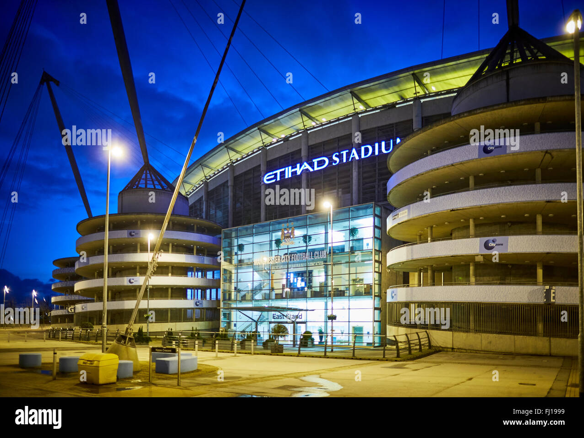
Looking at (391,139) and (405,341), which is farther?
(391,139)

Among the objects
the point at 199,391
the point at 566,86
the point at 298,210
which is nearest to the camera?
the point at 199,391

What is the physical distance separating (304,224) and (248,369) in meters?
30.3

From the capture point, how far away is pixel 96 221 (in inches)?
2640

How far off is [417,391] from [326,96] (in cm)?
4841

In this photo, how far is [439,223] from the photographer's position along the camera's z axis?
3921 cm

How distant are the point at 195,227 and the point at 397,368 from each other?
50158 mm

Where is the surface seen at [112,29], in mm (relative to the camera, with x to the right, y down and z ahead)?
(-23396, -24799, 59954)

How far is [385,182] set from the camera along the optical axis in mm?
53582

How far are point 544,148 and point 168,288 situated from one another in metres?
50.2

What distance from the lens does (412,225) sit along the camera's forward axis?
39986 mm

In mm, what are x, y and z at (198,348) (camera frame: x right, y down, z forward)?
(-7350, 10206, 36124)

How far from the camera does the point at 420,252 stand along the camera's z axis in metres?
36.7

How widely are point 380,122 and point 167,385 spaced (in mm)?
45753

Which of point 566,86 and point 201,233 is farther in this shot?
point 201,233

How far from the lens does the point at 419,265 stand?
4146cm

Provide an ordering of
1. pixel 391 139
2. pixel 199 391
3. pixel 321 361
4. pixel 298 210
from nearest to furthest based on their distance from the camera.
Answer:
pixel 199 391, pixel 321 361, pixel 391 139, pixel 298 210

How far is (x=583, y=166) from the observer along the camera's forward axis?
33.7 meters

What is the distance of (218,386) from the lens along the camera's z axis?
51.4 feet

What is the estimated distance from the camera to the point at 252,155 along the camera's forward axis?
7360 cm

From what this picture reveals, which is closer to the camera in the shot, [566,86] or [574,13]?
[574,13]

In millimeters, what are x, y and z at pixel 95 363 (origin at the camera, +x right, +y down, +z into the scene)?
(-6885, 5045, 16078)

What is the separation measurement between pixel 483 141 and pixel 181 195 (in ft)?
170
